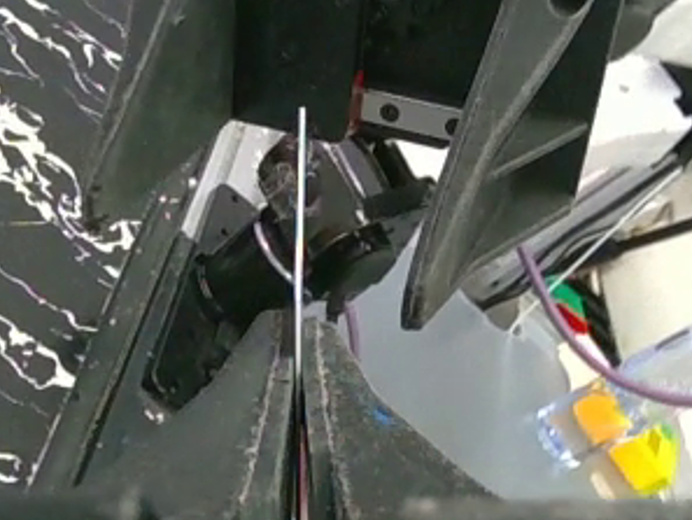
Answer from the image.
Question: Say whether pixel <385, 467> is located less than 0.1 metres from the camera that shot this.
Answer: yes

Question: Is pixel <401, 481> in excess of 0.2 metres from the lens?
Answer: no

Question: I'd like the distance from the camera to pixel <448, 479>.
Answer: roughly 0.082 metres

